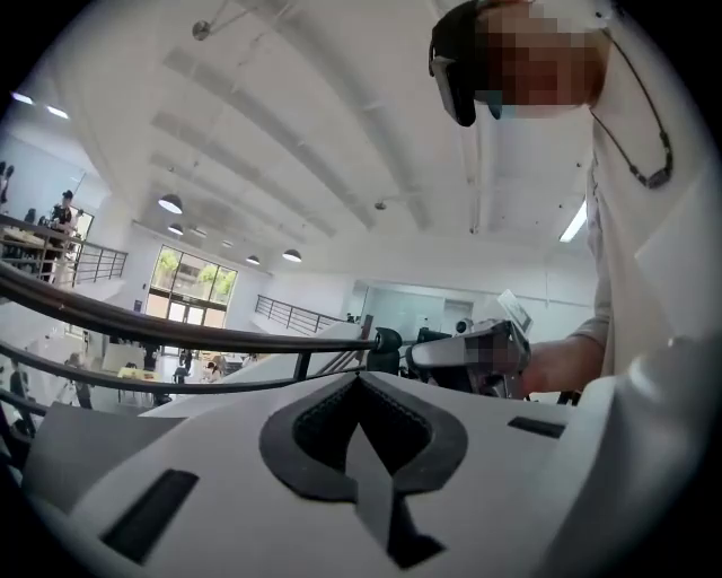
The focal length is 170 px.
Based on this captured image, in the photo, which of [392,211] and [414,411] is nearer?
[414,411]

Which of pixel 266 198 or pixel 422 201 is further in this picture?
pixel 266 198

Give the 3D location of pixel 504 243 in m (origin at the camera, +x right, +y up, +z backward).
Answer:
(2.775, 0.857, -2.606)

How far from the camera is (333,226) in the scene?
4237 millimetres

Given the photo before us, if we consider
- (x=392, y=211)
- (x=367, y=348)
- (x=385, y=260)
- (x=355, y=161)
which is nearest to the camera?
(x=367, y=348)

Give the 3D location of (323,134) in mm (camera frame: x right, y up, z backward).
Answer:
(-507, 2190, -1920)

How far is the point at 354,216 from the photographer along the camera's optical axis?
3.497 meters

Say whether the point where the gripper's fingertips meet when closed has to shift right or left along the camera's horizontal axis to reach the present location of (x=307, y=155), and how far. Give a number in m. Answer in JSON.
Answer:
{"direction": "left", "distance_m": 0.839}

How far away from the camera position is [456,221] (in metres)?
2.889

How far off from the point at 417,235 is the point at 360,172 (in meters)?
1.843

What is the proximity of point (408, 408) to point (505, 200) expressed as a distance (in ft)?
10.460

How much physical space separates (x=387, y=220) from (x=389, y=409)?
12.633 ft

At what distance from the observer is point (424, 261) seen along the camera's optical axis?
3384 millimetres

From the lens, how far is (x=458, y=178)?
79.36 inches

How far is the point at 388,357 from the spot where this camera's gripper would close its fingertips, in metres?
0.974

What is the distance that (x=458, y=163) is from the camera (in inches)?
69.85

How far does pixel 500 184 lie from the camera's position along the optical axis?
5.661 ft

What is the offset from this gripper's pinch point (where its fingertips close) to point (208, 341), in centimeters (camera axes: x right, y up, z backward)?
(-48.2, -11.4, -31.1)

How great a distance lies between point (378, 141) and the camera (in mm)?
1837

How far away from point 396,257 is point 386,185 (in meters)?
1.558

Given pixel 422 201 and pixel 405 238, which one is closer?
pixel 422 201

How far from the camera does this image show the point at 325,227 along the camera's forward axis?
4.169m

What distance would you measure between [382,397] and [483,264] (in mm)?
3558

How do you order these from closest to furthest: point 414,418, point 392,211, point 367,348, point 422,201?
point 414,418 < point 367,348 < point 422,201 < point 392,211

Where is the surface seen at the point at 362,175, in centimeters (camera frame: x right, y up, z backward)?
(6.5, 187.6, -253.3)

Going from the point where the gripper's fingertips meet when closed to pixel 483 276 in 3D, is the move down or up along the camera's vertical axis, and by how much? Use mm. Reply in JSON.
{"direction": "up", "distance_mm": 274}

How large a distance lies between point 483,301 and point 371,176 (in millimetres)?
2827
